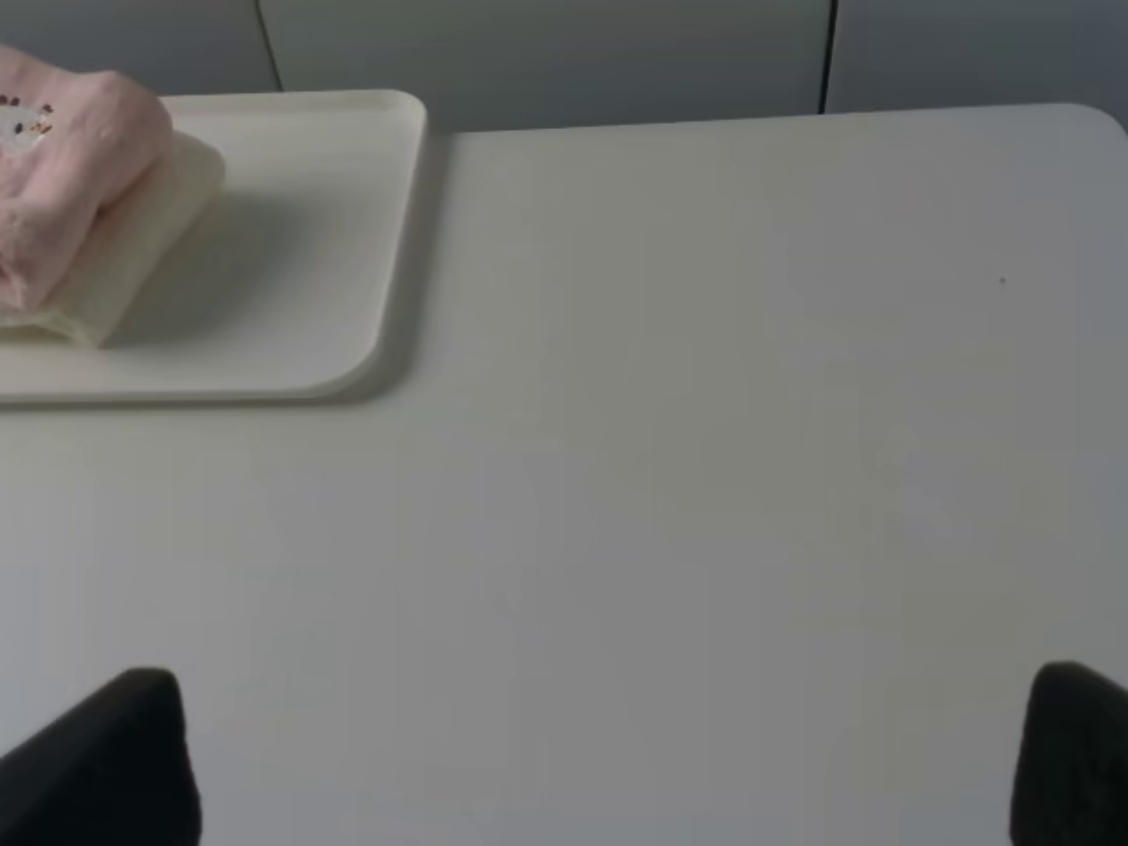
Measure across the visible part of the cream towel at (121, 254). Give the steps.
Real size ≈ 12.9 cm
Edge pixels: (41, 337), (219, 156)
Apparent size = √((219 - 41)² + (337 - 156)²) = 254 px
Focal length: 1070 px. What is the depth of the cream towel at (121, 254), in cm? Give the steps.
Depth = focal length × real size / apparent size = 1070 × 12.9 / 254 = 54.3 cm
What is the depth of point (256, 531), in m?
0.450
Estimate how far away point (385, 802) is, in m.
0.375
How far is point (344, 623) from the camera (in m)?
0.420
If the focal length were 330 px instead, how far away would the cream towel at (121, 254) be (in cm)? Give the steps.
Depth = focal length × real size / apparent size = 330 × 12.9 / 254 = 16.8 cm
